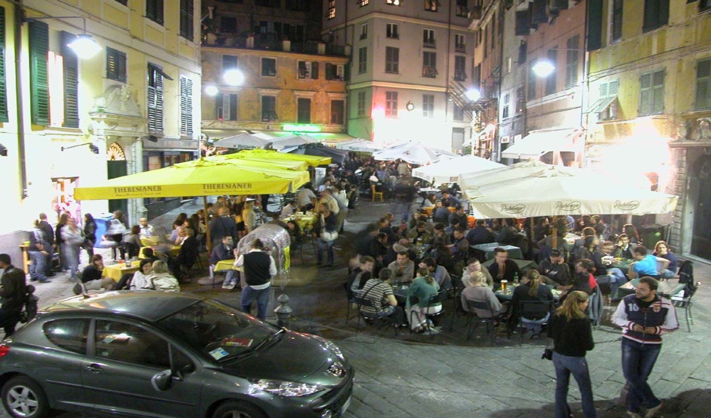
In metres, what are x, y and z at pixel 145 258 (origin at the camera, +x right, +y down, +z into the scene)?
(-3.78, 0.90, 9.48)

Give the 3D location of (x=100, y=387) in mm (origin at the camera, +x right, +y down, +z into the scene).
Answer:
(-2564, 1798, 5293)

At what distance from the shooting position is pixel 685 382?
665 centimetres

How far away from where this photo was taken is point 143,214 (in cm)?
1791

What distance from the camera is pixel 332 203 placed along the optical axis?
14.2 m

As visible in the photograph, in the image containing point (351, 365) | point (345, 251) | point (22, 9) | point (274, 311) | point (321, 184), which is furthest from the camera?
point (321, 184)

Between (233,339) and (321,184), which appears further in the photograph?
(321,184)

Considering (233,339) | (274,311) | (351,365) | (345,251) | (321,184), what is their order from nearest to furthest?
1. (233,339)
2. (351,365)
3. (274,311)
4. (345,251)
5. (321,184)

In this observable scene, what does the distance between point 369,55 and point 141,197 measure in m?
32.5

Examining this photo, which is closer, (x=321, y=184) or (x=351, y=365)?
(x=351, y=365)

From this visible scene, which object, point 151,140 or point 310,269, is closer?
point 310,269

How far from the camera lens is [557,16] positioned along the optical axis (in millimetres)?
20391

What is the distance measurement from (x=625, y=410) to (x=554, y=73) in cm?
1745

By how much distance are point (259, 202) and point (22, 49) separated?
26.0ft

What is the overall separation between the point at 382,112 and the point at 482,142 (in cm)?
783

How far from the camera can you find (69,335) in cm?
552

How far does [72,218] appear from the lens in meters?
12.4

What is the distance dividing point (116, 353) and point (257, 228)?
19.7 ft

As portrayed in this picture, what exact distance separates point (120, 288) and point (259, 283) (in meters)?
2.59

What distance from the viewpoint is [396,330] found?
8.41 m

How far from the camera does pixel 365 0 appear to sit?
129ft

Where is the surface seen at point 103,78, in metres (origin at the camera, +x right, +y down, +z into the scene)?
(-7.44, -3.86, 15.52)

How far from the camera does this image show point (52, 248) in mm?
12062
